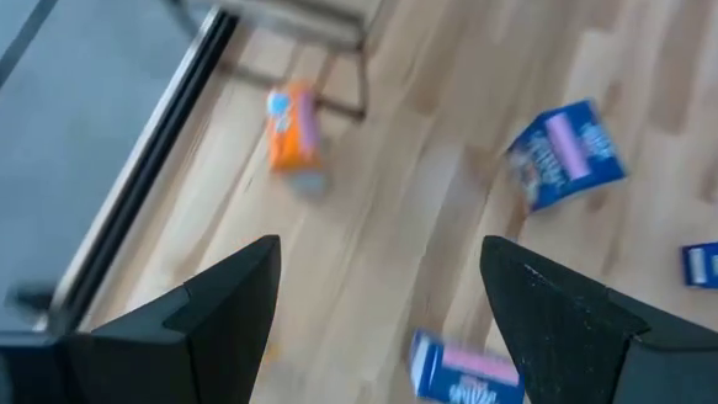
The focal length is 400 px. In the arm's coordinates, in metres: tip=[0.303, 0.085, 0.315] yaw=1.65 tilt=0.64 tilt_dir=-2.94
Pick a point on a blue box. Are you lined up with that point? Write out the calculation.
Blue box: pixel (712, 258)
Spot straight below the gripper: (387, 292)
Error right in the image ≈ 0.305 m
Error up in the image ≈ 0.029 m
Image right, in the arm's axes = (cos(yaw), sin(yaw)) = (cos(1.65), sin(1.65)) = (-0.079, 0.997)
Image up, in the arm's axes = (-sin(yaw), cos(yaw)) = (-0.997, -0.079)
Move = error right × image right + error up × image up = 0.305 × (-0.079, 0.997) + 0.029 × (-0.997, -0.079) = (-0.053, 0.302) m
Target = tip + move = (0.303, 0.085) + (-0.053, 0.302) = (0.250, 0.387) m
Distance to move = √((-0.053)² + 0.302²) = 0.307 m
Lined up (within 0.02 m)? 0.307 ≥ 0.02, so no
